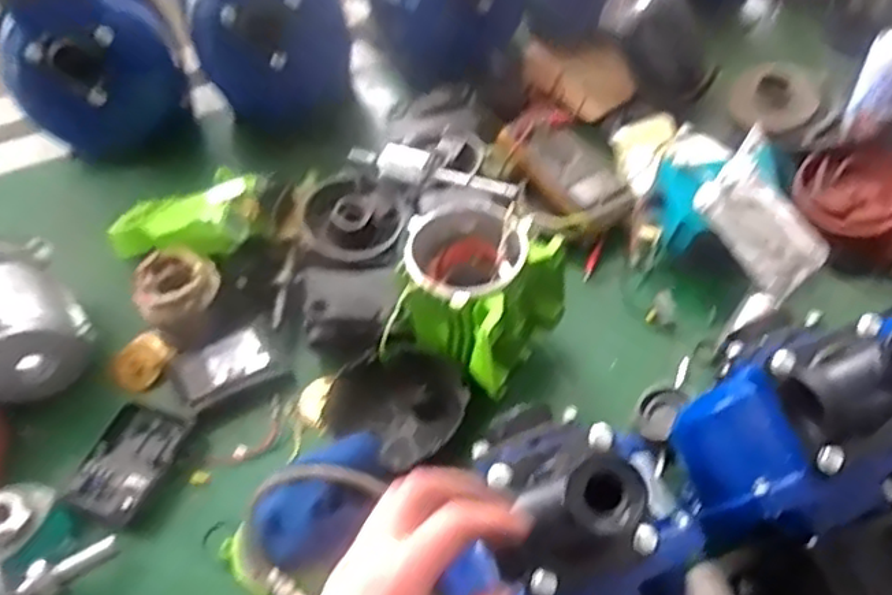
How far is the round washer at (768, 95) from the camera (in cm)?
100.2
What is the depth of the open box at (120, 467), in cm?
82.3
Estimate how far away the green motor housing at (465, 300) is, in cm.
81.8
